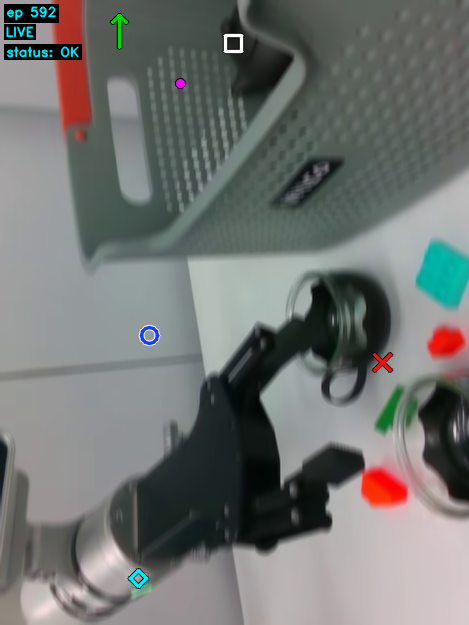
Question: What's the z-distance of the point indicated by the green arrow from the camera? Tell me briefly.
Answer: The camera is 49.7 cm from the point indicated by the green arrow.

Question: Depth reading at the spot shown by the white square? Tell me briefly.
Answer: Estimated at 50.6 cm.

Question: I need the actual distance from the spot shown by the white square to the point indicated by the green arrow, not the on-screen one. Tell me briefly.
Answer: Straight line: 9.7 cm.

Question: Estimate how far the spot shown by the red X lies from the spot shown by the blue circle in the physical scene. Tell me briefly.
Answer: approx 39.1 cm

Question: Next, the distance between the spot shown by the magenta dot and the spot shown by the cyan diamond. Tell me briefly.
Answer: The distance is about 39.3 cm.

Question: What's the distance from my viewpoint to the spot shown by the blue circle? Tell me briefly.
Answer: Its depth is about 75.7 cm.

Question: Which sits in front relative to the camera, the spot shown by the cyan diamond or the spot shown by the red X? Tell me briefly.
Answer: The spot shown by the cyan diamond is the nearer one.

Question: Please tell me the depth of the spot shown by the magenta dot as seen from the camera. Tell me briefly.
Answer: That's 52.0 cm.

